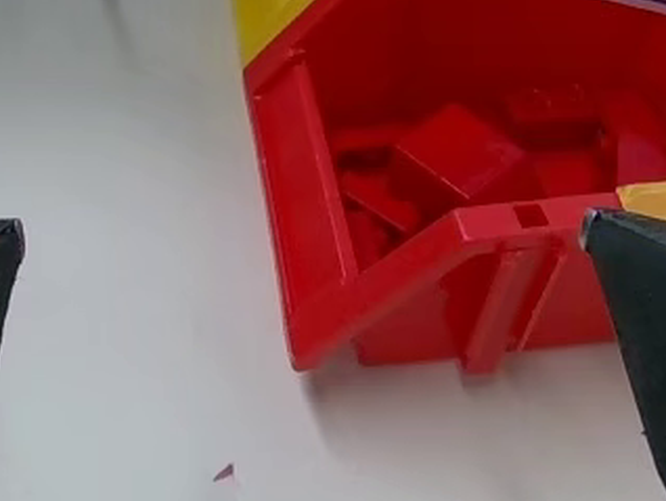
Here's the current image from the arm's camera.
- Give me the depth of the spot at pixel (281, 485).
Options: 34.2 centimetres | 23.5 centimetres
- 23.5 centimetres
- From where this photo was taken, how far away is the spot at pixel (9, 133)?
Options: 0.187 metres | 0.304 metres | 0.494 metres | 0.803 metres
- 0.304 metres
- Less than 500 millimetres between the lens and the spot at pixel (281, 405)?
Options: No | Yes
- Yes
